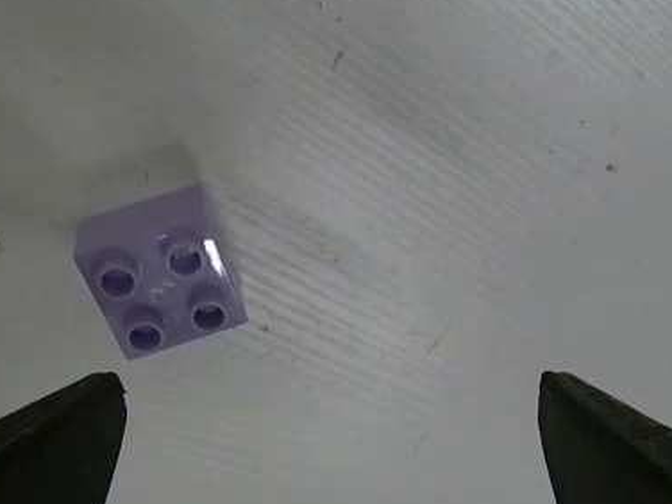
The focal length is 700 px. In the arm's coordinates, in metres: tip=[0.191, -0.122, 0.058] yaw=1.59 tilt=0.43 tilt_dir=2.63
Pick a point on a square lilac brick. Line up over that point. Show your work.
Square lilac brick: at (152, 261)
Spot straight below the gripper: (290, 283)
Gap right in the image ≈ -0.034 m
Gap up in the image ≈ 0.020 m
Image right, in the arm's axes = (cos(yaw), sin(yaw)) = (cos(1.59), sin(1.59)) = (-0.019, 1.000)
Image up, in the arm's axes = (-sin(yaw), cos(yaw)) = (-1.000, -0.019)
Move = gap right * image right + gap up * image up = -0.034 * (-0.019, 1.000) + 0.020 * (-1.000, -0.019) = (-0.019, -0.034) m
Goal = tip + move = (0.191, -0.122) + (-0.019, -0.034) = (0.172, -0.156) m
Distance to move = sqrt((-0.019)^2 + (-0.034)^2) = 0.039 m
Lined up already (within 0.02 m)? 0.039 >= 0.02, so no
